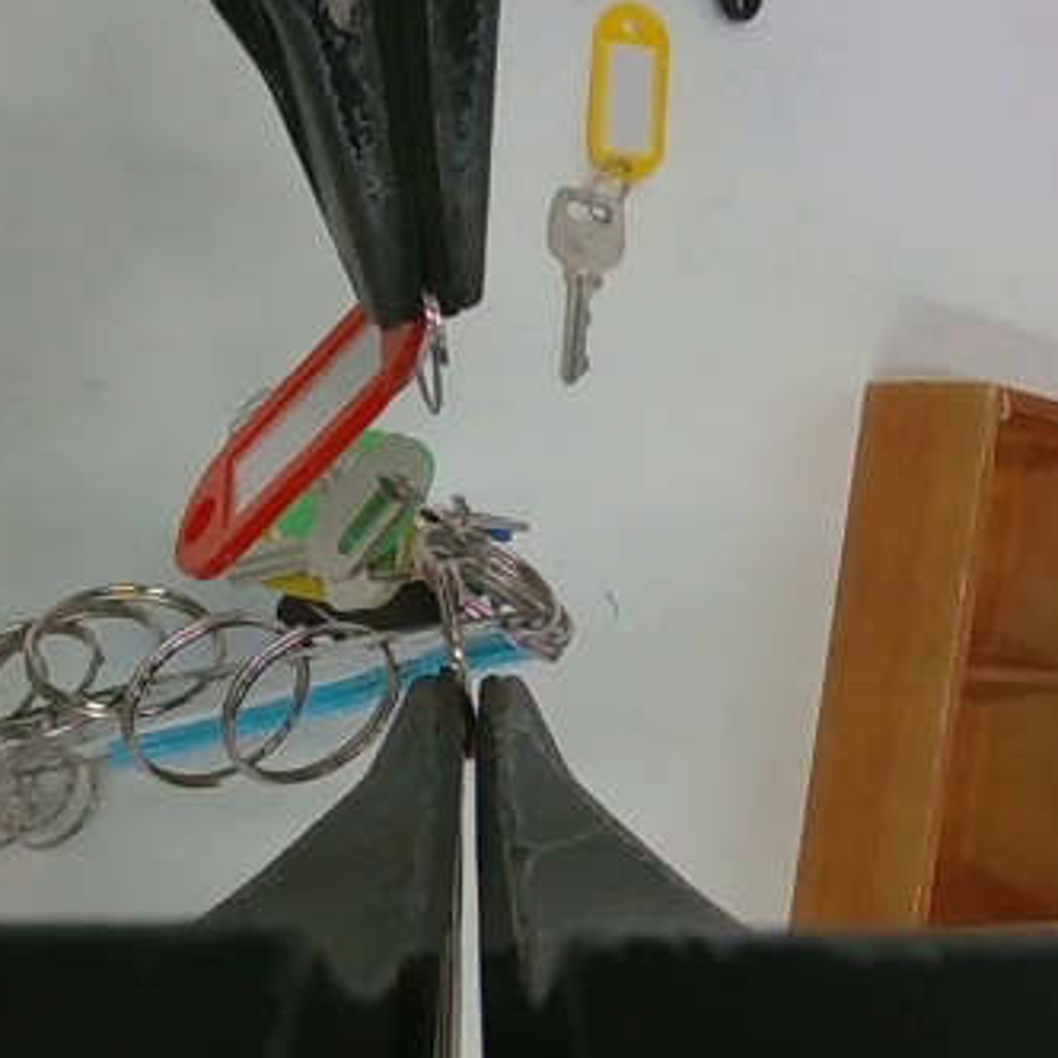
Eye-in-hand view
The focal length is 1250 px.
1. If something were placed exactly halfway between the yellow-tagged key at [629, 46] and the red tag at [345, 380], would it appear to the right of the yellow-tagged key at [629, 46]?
no
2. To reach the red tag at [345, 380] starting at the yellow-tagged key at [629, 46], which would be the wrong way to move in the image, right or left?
right
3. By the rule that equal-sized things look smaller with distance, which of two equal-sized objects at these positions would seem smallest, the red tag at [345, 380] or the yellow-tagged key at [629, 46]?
the yellow-tagged key
